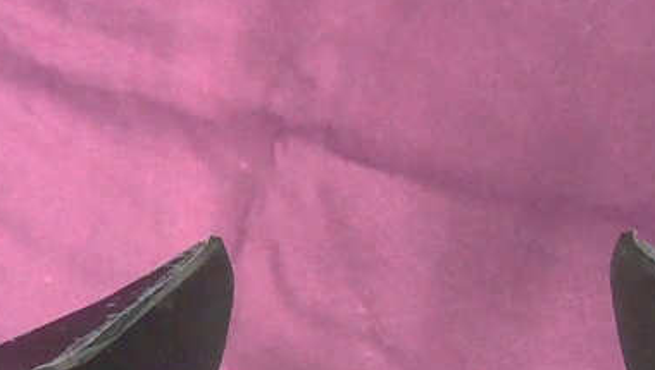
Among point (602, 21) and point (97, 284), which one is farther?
point (97, 284)

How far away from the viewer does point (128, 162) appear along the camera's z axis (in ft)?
0.769

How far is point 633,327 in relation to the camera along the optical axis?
0.128m

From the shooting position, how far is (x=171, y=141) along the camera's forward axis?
9.12 inches

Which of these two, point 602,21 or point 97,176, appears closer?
point 602,21

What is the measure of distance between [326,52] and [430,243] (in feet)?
0.212

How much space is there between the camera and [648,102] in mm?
209

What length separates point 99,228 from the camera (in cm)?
23.8

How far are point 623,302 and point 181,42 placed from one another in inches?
5.92

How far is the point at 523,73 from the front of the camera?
214 mm

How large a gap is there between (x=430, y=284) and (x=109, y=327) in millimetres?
135

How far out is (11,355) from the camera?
3.76 inches

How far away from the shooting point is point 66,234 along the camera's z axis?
0.239m

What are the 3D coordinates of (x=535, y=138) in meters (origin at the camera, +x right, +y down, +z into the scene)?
(0.062, -0.014, 0.215)

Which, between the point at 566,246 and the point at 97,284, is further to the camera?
the point at 97,284

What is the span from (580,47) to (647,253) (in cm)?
10.2

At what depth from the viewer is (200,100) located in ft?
0.752

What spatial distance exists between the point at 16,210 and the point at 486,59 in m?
0.150

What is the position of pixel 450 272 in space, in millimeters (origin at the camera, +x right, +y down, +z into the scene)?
(38, 26, 222)

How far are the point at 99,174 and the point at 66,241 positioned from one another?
0.023m

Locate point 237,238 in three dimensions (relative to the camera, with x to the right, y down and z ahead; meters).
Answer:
(-0.026, 0.016, 0.231)
